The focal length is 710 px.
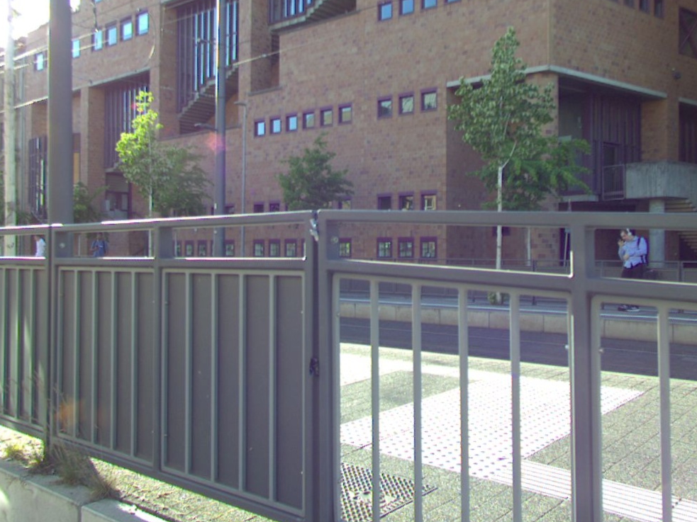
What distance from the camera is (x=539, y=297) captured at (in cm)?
1513

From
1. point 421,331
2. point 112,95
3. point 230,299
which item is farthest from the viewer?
point 112,95

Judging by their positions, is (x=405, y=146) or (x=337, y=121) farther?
(x=337, y=121)

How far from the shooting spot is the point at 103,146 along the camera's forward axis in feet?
163

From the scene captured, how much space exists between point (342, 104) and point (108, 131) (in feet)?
75.1

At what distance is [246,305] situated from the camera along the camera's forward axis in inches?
647

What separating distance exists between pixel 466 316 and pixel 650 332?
3105 mm

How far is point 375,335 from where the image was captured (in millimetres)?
11870

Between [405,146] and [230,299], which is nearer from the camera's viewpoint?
[230,299]

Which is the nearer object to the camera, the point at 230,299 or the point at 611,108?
the point at 230,299

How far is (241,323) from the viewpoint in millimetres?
13889

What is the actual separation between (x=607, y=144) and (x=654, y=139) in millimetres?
2712

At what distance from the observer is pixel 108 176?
50320mm

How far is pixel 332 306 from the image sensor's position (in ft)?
48.4

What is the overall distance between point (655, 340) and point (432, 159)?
20815 millimetres

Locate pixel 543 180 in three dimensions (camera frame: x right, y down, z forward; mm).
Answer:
(6851, -2780, 25154)

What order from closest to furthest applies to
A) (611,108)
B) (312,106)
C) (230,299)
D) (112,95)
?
(230,299), (611,108), (312,106), (112,95)

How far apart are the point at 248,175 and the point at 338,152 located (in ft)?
21.0

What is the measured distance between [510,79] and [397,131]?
711 inches

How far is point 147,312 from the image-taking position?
16.2 m

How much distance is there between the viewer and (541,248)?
2812cm

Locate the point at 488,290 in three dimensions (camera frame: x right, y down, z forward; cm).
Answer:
(307, 61, 1581)

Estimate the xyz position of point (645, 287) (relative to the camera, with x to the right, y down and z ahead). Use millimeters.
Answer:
(5581, 475, 13577)
